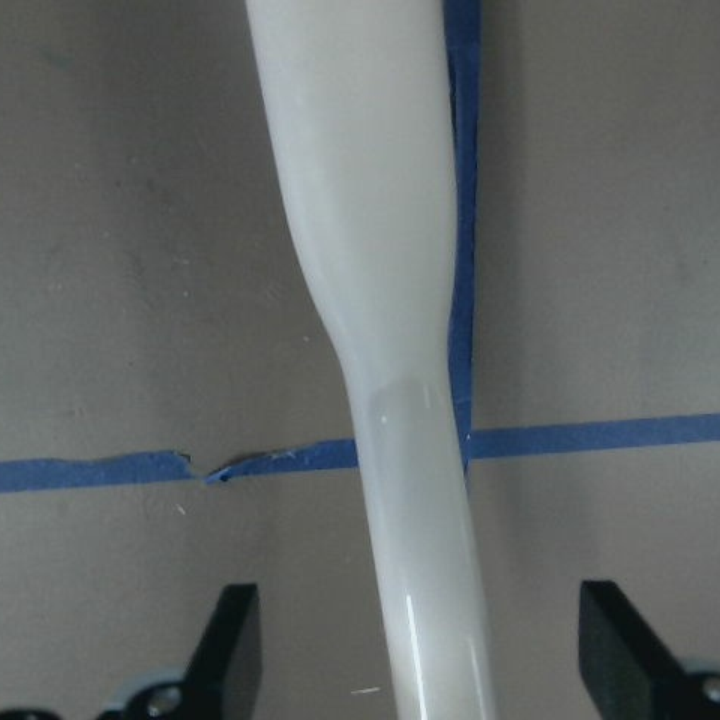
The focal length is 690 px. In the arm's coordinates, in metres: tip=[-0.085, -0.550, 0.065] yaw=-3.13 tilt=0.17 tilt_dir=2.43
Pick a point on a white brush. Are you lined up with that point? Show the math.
White brush: pixel (354, 83)
Going straight down, the gripper lands at: (418, 616)
Gap right in the image ≈ -0.013 m
Gap up in the image ≈ 0.117 m
Image right, in the arm's axes = (cos(yaw), sin(yaw)) = (cos(-3.13), sin(-3.13)) = (-1.000, -0.012)
Image up, in the arm's axes = (-sin(yaw), cos(yaw)) = (0.012, -1.000)
Move = gap right × image right + gap up × image up = -0.013 × (-1.000, -0.012) + 0.117 × (0.012, -1.000) = (0.014, -0.117) m
New position = tip + move = (-0.085, -0.550) + (0.014, -0.117) = (-0.071, -0.667) m
Length of the move = √(0.014² + (-0.117)²) = 0.118 m
Lined up (within 0.02 m)? 0.118 ≥ 0.02, so no
